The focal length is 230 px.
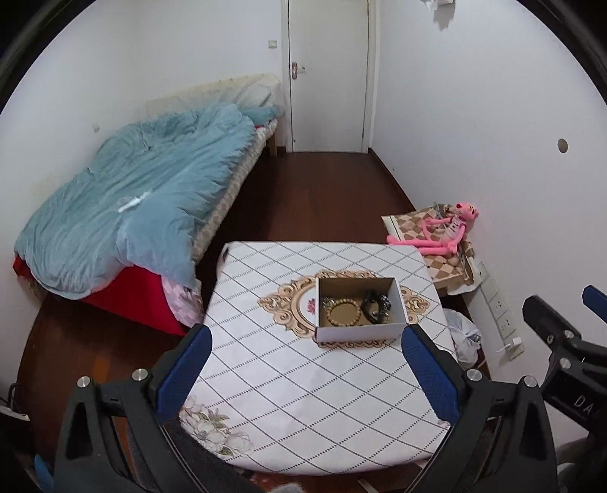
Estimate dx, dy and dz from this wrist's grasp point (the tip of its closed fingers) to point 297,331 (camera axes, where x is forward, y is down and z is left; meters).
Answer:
(0.347, 0.123, 0.016)

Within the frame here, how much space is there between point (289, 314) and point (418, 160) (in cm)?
138.4

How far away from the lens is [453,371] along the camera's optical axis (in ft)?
0.225

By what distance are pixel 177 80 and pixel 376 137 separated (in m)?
2.277

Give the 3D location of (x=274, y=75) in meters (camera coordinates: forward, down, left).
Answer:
(1.756, -1.782, 0.302)

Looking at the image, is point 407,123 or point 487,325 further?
point 407,123

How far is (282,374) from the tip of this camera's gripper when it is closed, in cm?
34.0

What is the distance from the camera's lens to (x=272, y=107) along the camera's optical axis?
1850 mm

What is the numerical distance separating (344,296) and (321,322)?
0.283 feet

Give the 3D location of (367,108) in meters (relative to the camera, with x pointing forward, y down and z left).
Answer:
(2.060, -1.593, -0.669)

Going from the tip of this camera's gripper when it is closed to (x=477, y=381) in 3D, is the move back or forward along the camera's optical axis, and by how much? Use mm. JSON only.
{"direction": "back", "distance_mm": 71}

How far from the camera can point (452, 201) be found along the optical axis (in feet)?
3.292

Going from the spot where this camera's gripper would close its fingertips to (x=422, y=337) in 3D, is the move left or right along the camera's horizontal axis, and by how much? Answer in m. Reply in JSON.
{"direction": "right", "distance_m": 0.055}

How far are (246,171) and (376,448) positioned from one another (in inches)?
49.33

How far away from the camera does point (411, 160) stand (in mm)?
1441

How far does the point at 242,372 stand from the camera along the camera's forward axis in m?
0.408

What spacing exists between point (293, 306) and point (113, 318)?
1110 mm

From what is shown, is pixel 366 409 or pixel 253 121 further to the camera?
pixel 253 121

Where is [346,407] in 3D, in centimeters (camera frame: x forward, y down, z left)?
(35.8, 27.4, -7.7)

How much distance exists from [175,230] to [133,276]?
221 millimetres

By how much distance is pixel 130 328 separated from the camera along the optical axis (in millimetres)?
894

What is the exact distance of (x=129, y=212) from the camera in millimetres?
529

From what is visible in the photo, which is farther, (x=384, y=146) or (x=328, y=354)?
(x=384, y=146)

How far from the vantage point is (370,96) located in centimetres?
195.7

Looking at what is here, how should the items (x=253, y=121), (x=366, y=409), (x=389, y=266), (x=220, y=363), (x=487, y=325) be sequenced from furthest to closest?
(x=253, y=121) > (x=487, y=325) > (x=389, y=266) > (x=220, y=363) > (x=366, y=409)

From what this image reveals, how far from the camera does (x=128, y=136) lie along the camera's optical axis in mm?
1362

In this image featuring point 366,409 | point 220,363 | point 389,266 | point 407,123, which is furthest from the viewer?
point 407,123
